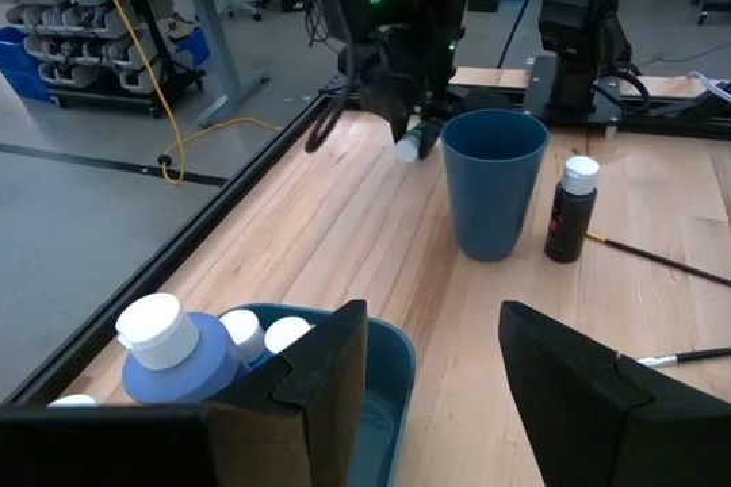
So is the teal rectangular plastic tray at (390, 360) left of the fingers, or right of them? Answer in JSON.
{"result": "left"}
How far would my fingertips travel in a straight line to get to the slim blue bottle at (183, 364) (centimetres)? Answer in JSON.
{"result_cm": 13.9}
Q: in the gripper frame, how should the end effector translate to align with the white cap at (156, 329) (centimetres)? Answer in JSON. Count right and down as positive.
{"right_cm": -11.1, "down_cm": 3.9}
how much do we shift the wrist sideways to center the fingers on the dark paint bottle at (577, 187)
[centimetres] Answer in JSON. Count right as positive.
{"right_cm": 13.7}
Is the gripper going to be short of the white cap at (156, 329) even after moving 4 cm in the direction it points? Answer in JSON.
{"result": true}
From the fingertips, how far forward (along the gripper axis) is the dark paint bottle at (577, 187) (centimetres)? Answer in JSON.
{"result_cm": 25.7}
